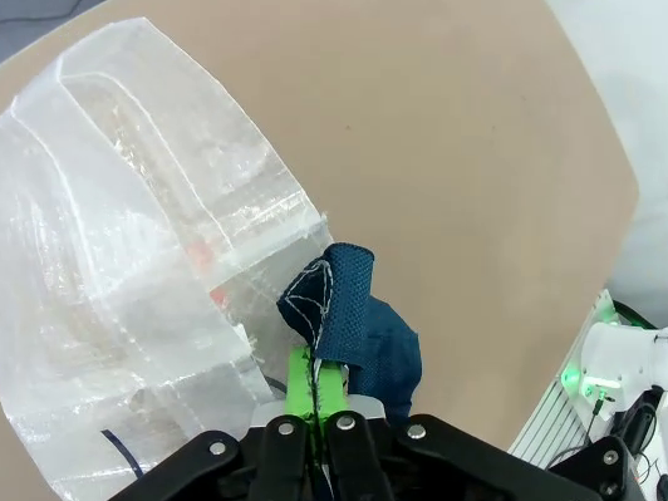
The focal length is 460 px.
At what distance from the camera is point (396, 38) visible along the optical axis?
1.401 feet

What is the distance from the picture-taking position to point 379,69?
0.414 metres

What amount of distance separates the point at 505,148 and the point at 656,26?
18.55 inches

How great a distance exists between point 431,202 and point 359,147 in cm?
9.1

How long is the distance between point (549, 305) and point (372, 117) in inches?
12.40

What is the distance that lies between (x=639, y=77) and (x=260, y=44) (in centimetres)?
72.9

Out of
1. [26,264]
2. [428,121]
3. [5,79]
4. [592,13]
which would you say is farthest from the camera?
[592,13]

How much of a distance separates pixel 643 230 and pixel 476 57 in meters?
0.710

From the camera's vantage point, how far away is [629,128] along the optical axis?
0.762 meters

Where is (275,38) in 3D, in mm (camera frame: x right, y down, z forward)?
(-51, -184, 365)

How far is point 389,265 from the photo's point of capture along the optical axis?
1.323 feet

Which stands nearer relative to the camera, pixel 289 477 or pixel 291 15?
pixel 289 477

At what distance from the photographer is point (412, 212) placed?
419mm

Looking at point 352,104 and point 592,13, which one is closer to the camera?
point 352,104

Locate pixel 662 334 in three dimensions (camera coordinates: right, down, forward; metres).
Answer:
(0.546, 0.143, 0.611)

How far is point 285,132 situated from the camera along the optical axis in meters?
0.365

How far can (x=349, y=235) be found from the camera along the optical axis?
38.7cm

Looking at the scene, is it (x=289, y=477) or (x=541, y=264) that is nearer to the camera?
(x=289, y=477)

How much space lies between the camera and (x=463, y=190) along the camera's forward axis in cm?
45.2

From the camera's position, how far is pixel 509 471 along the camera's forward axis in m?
0.082

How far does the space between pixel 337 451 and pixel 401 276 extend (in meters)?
0.323

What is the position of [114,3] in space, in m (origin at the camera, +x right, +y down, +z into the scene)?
(-0.178, -0.198, 0.300)

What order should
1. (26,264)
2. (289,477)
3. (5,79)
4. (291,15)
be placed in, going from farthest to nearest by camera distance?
1. (291,15)
2. (5,79)
3. (26,264)
4. (289,477)
